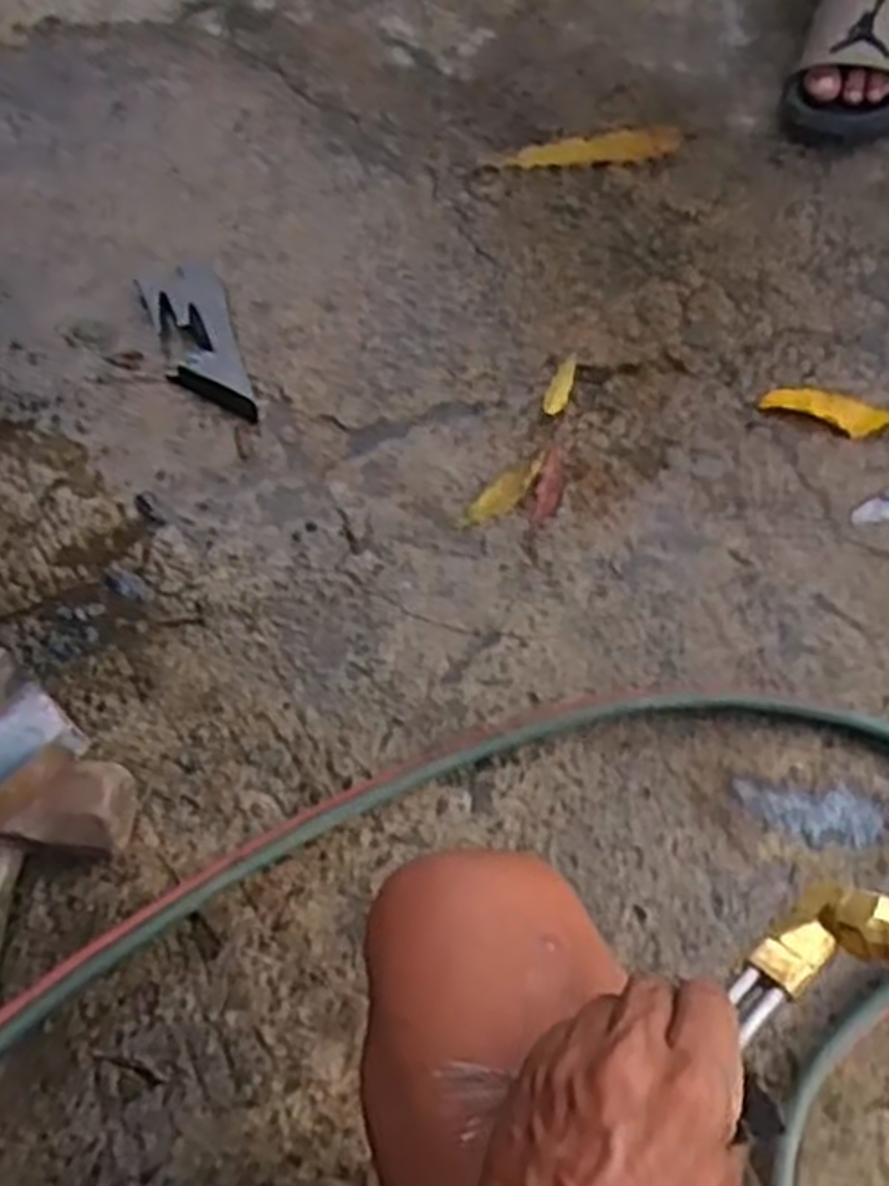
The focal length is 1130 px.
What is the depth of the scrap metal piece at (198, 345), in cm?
95.8
